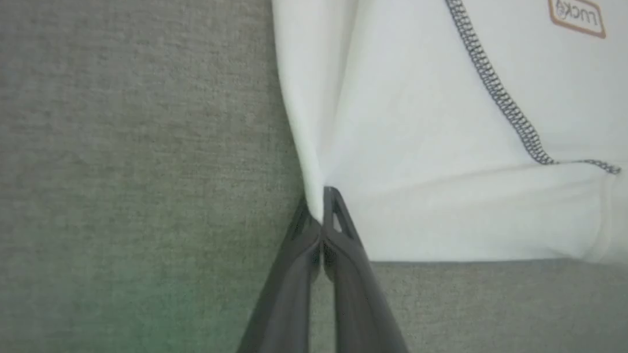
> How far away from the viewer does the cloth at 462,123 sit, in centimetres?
It's about 13.7 cm away.
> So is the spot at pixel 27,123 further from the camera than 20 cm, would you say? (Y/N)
N
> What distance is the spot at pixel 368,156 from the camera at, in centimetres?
It's roughly 12.0 cm from the lens.
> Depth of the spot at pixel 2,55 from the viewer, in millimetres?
The camera is 78 mm from the spot at pixel 2,55.
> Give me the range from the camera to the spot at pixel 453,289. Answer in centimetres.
That's 14.3 cm.
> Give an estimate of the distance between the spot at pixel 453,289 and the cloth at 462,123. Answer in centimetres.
I get 8.3 cm.
